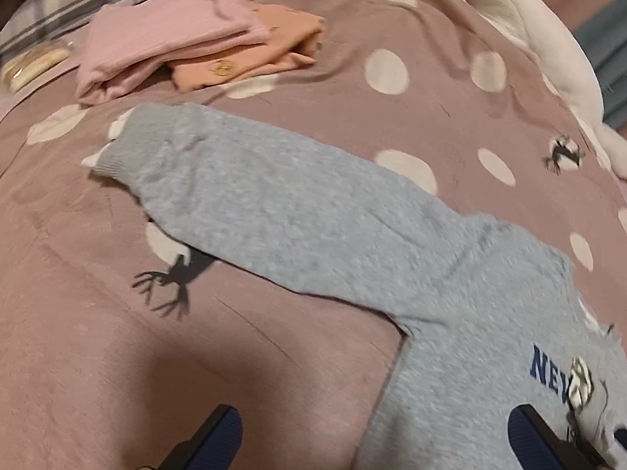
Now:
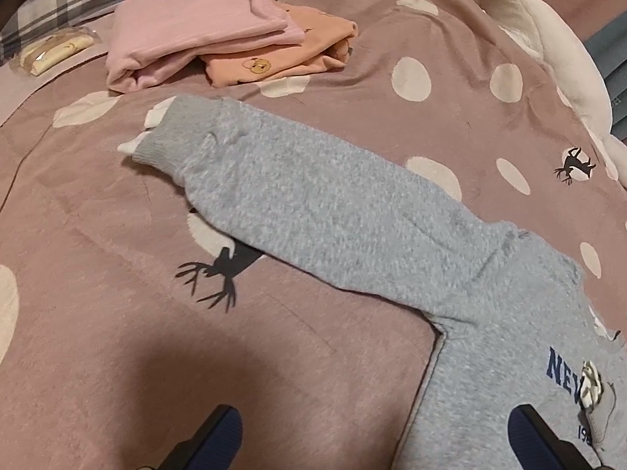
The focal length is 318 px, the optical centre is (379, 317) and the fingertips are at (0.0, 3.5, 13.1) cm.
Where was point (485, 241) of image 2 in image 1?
[459, 235]
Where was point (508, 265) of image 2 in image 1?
[486, 260]
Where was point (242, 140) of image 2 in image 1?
[200, 145]
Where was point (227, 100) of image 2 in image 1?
[188, 106]
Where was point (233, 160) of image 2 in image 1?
[188, 166]
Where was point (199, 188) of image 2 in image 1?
[154, 197]
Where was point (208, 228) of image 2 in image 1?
[164, 236]
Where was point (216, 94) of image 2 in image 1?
[180, 100]
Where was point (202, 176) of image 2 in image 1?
[159, 185]
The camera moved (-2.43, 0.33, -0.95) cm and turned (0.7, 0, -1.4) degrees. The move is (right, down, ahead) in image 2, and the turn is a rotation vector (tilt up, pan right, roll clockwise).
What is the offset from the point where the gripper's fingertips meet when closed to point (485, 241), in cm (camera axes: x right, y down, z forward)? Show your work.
In image 1: (459, 235)
Lens distortion: too large to triangulate
Depth by eye ~ 26.0 cm
Right of the camera ~ 9.2 cm
Down from the camera ~ -6.6 cm
Offset = (right, down, depth) - fingertips = (9.2, -6.6, 26.0) - (0.0, 3.5, 13.1) = (9.2, -10.1, 12.9) cm
Between the fingers? no
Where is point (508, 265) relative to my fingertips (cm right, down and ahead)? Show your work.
In image 1: (486, 260)
Lens distortion: too large to triangulate
Depth by eye ~ 26.8 cm
Right of the camera ~ 11.7 cm
Down from the camera ~ -4.7 cm
Offset = (right, down, depth) - fingertips = (11.7, -4.7, 26.8) - (0.0, 3.5, 13.1) = (11.7, -8.2, 13.7) cm
Between the fingers? no
